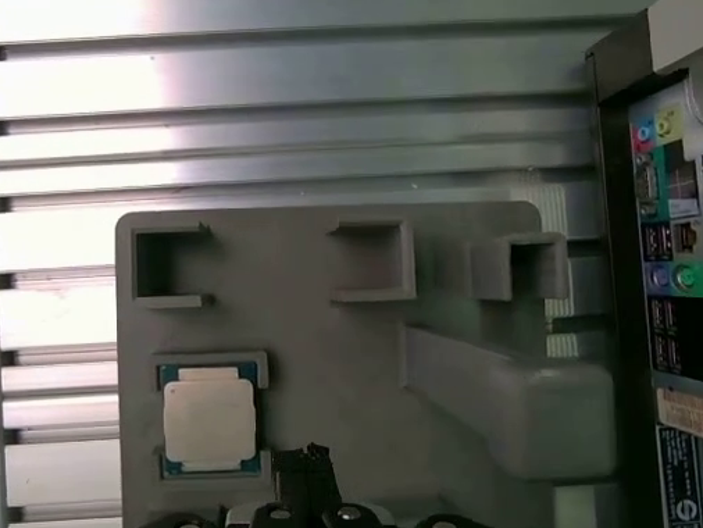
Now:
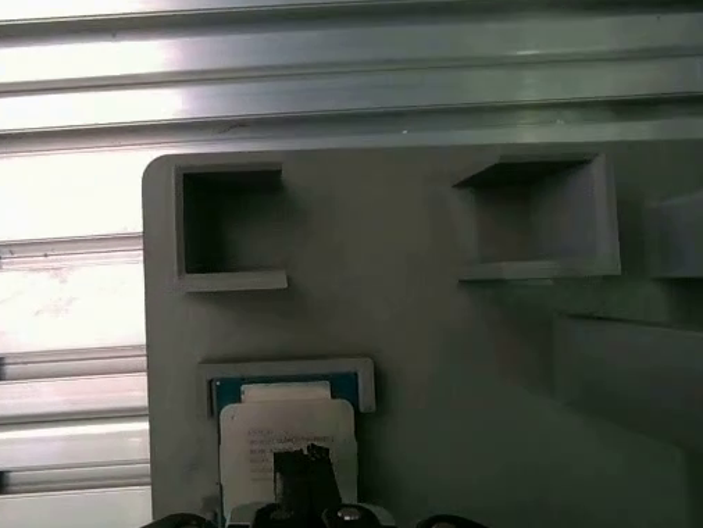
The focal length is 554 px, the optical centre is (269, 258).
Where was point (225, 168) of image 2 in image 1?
[163, 230]
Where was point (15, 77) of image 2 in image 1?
[28, 156]
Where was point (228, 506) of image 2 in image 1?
[170, 451]
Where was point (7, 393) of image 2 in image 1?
[22, 375]
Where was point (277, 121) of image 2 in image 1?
[209, 187]
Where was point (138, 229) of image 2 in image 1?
[112, 262]
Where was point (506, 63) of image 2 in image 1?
[371, 145]
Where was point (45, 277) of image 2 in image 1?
[48, 294]
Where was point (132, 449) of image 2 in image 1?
[107, 413]
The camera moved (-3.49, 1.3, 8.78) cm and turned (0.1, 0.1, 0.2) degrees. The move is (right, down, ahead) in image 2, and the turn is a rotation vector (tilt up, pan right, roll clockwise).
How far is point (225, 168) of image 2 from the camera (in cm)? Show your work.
Match in image 1: (163, 230)
Lens distortion: small
Without the rotation = (163, 230) rotated by (-0.1, -0.1, -0.2) degrees = (162, 231)
Shift in x = 162 - 225 = -63 px
Pixels from centre = 162 - 269 = -107 px
Depth = (focal length · move right - pixels from centre · move ahead) / shift = (554 · (-3.49) - (-107) · 8.78) / (-63) = (-1933.46 - (-939.46)) / (-63) = -994 / (-63) = 15.8 cm
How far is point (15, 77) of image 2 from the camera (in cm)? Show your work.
Match in image 1: (28, 156)
Lens distortion: small
Without the rotation = (28, 156) rotated by (-0.1, -0.1, -0.2) degrees = (27, 158)
Shift in y = 158 - 77 = 81 px
Pixels from centre = 158 - 258 = -100 px
Depth = (focal length · move down - pixels from centre · move ahead) / shift = (554 · 1.3 - (-100) · 8.78) / 81 = (720.2 - (-878)) / 81 = 1598.2 / 81 = 19.7 cm
